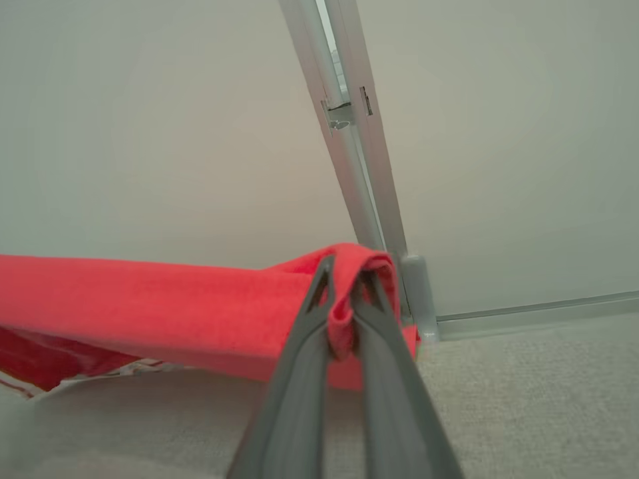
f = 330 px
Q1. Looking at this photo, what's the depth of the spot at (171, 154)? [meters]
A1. I'd estimate 0.347 meters.

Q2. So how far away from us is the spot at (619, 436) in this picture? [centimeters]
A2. The camera is 15.4 centimeters from the spot at (619, 436).

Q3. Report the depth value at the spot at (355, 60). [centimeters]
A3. The spot at (355, 60) sits about 26.7 centimeters away.

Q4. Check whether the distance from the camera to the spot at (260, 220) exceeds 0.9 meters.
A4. no

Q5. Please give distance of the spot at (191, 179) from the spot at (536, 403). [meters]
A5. They're about 0.358 meters apart.

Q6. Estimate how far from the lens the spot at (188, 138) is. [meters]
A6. Roughly 0.334 meters from the viewpoint.

